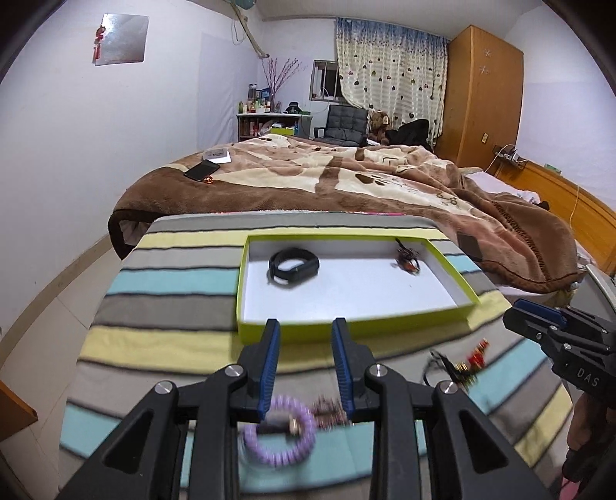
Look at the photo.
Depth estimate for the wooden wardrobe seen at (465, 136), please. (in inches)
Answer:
54.5 in.
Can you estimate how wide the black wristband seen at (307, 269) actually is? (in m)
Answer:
0.061 m.
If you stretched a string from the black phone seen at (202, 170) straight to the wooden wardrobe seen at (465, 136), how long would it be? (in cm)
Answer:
192.5 cm.
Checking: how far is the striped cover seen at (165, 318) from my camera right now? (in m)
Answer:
0.217 m.
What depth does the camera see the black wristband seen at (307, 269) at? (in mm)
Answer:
284 mm.
